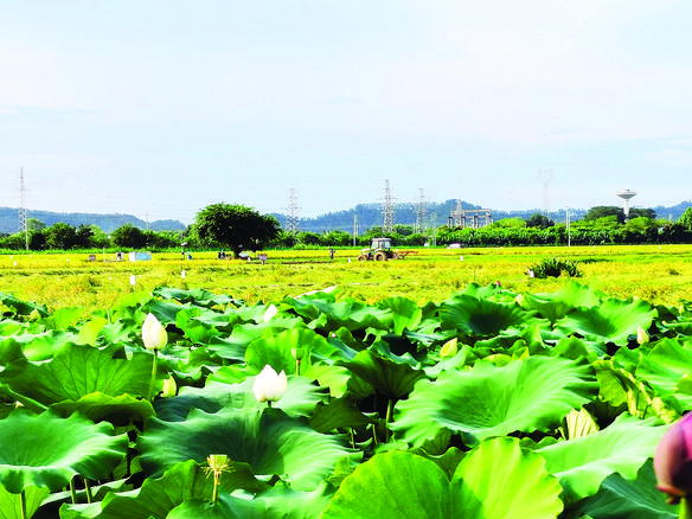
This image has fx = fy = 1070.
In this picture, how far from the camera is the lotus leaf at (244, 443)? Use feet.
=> About 7.6 ft
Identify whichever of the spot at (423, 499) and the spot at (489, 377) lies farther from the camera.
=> The spot at (489, 377)
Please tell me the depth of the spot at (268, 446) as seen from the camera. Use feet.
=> About 7.6 ft
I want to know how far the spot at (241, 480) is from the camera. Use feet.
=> About 6.9 ft
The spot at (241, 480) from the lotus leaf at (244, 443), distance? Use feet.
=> About 0.8 ft
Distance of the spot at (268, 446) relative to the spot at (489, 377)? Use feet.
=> About 1.7 ft
